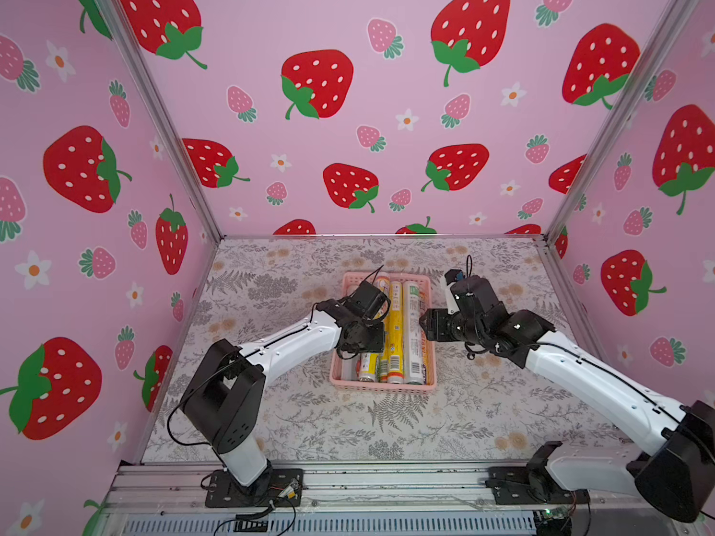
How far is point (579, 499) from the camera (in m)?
0.736
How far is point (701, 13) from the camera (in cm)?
72.9
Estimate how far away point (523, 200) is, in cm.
116.9
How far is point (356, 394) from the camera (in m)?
0.887
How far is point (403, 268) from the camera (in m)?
1.155
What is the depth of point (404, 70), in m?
0.857
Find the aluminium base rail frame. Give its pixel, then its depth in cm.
(453, 498), 74.2 cm
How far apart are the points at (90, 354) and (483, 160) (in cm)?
109.5
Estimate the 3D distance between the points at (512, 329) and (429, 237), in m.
0.729
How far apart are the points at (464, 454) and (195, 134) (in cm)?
108.5
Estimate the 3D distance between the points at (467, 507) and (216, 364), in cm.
61.5
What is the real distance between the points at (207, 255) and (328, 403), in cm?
69.7
